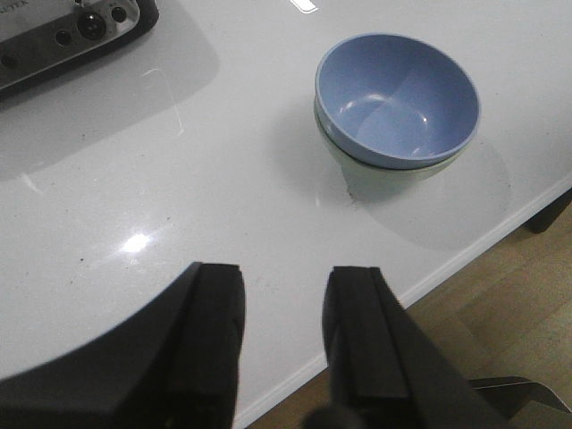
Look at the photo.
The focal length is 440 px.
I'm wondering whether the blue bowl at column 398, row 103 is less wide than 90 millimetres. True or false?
False
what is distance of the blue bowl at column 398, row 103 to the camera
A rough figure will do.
About 0.41 metres.
